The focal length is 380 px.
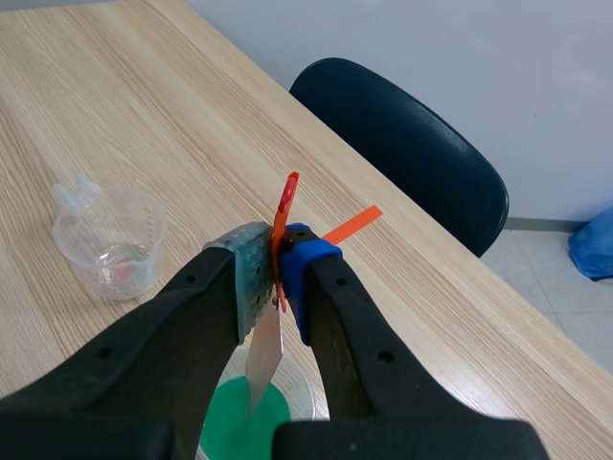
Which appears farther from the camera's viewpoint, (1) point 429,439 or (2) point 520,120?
(2) point 520,120

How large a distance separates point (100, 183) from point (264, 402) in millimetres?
329

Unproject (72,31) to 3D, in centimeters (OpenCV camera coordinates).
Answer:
(-40.8, -33.5, 62.9)

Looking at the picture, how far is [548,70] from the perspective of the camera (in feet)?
3.321

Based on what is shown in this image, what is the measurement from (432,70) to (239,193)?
725 millimetres

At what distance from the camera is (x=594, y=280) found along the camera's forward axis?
63.02 inches

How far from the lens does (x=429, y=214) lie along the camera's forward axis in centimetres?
58.8

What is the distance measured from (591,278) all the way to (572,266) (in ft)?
0.288

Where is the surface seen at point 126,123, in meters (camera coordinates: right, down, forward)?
(-0.265, -0.150, 0.531)

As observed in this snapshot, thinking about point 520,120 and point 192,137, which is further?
point 520,120

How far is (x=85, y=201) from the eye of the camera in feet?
1.150

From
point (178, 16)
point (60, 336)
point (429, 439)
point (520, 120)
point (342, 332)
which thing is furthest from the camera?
point (520, 120)

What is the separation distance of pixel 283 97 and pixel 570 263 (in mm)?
1584

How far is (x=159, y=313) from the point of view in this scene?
74mm

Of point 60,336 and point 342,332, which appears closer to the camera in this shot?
point 342,332

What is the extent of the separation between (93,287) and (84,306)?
0.021m

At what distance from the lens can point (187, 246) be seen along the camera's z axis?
0.435 m

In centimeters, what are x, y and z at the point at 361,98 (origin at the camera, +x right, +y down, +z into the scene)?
(8.3, -21.8, 62.8)

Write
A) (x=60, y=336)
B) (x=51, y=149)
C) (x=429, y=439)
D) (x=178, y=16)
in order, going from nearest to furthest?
(x=429, y=439) < (x=60, y=336) < (x=51, y=149) < (x=178, y=16)

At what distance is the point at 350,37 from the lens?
882 millimetres

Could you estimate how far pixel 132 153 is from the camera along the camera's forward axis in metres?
0.499

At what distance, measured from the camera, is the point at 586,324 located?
1.447 meters

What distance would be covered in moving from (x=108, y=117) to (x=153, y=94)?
8.4 cm
